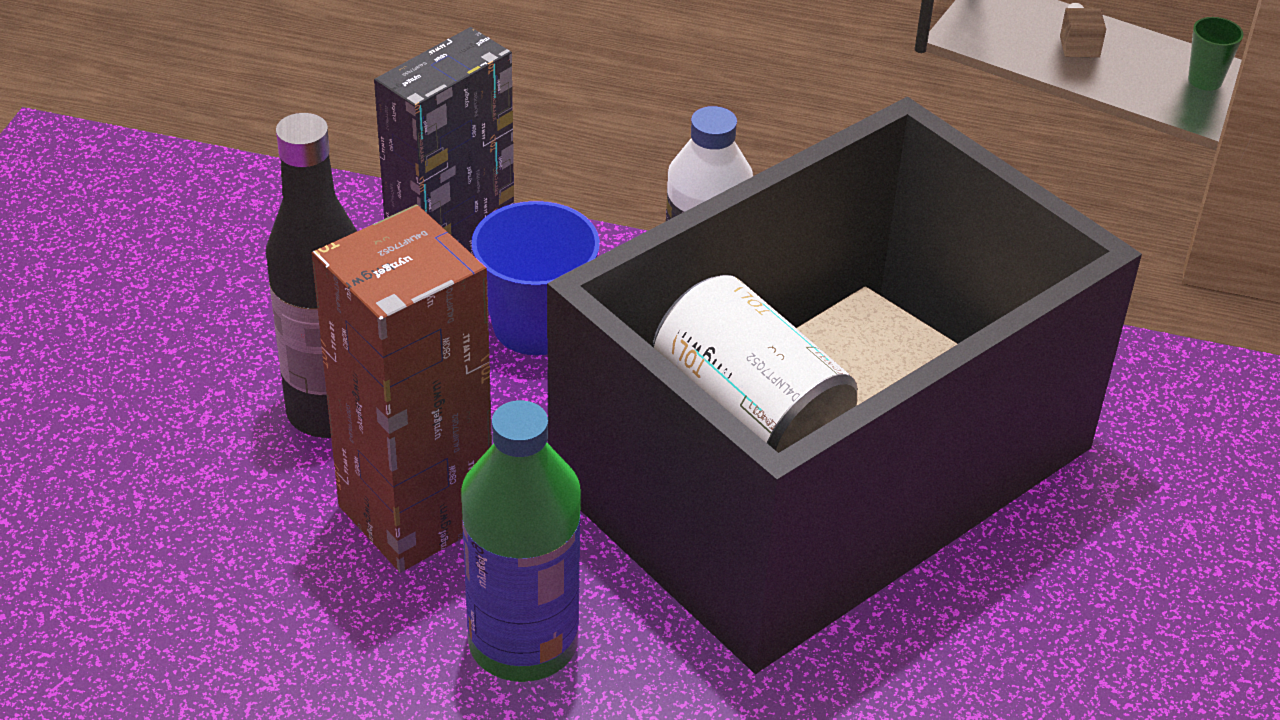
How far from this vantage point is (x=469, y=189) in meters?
1.417

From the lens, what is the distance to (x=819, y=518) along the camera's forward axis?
1.165m

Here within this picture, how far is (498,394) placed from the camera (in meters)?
1.387

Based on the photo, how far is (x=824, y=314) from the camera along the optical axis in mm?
1363

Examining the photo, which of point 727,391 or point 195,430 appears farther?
point 195,430

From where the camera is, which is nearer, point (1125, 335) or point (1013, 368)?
point (1013, 368)

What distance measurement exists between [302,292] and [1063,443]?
1.620 feet

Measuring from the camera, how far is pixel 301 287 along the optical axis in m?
1.262

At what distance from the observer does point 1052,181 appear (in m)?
2.774

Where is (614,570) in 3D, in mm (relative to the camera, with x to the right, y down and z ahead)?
(-16, 130, 1279)

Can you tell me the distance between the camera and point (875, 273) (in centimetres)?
143.2

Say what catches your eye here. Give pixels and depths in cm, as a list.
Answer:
- bottle (521, 550): 113.4 cm
- box (448, 133): 136.9 cm

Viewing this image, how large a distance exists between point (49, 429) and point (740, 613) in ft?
1.573

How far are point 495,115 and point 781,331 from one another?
29.7 centimetres

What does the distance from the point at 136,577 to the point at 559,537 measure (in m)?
0.294

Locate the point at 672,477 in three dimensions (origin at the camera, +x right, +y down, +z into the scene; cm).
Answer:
(1.9, 6.8, 119.8)

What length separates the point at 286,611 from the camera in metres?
1.248

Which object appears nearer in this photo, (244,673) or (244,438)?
(244,673)
